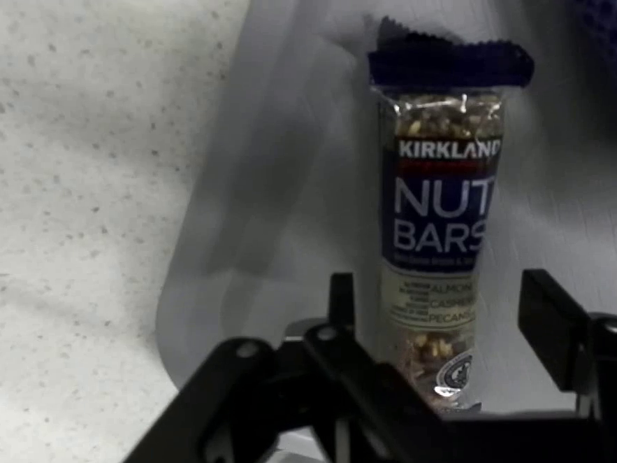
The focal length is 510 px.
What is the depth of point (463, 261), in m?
0.166
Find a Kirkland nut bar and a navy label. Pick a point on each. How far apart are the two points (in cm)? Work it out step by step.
Kirkland nut bar: pixel (439, 79), depth ≈ 14.1 cm
Navy label: pixel (439, 172), depth ≈ 15.2 cm
Difference across the image ≈ 2.4 cm
Depth difference = 15.2 − 14.1 = 1.1 cm
Distance = √(difference across the image² + depth difference²) = √(2.4² + 1.1²) = 2.6 cm
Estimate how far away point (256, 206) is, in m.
0.177
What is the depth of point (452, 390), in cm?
19.7
